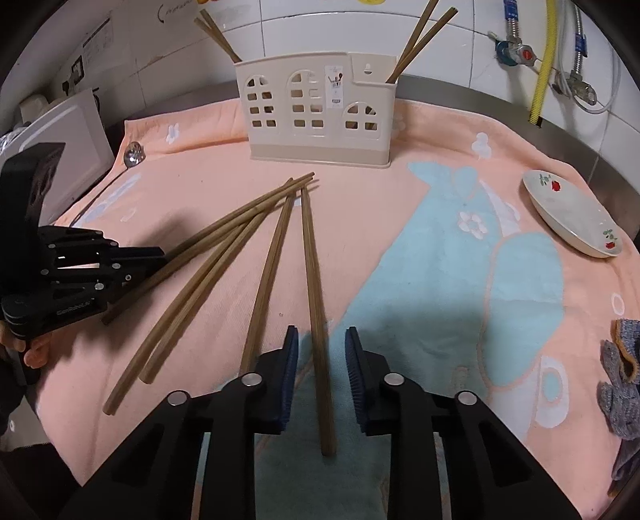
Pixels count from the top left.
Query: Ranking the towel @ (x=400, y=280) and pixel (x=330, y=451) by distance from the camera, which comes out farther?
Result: towel @ (x=400, y=280)
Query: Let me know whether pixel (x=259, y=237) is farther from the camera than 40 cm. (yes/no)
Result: no
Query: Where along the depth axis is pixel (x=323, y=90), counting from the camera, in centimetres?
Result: 21.3
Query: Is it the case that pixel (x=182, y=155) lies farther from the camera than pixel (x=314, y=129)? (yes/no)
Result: yes
